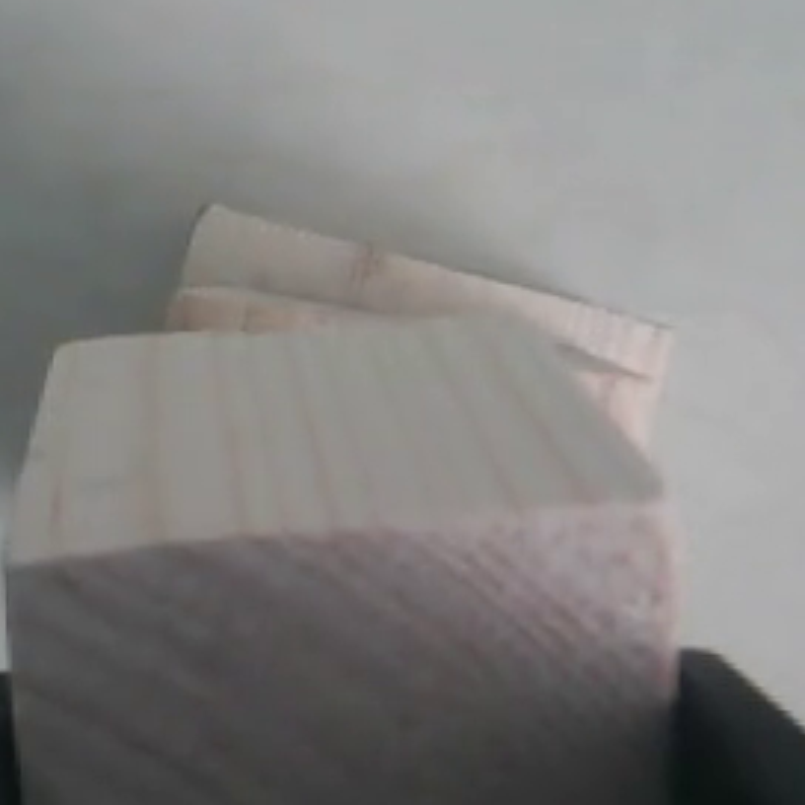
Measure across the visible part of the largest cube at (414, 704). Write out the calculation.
Actual size ≈ 4.8 cm
Edges: (18, 734), (673, 685)
Size in the image = √((673 − 18)² + (734 − 685)²) = 657 px
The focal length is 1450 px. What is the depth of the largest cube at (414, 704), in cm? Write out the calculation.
Distance = focal length × actual size ÷ size in the image = 1450 × 4.8 ÷ 657 = 10.6 cm
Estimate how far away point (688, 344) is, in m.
0.309
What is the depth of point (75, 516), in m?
0.107
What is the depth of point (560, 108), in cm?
30.8
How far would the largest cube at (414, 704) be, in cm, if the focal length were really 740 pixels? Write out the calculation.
Distance = focal length × actual size ÷ size in the image = 740 × 4.8 ÷ 657 = 5.4 cm
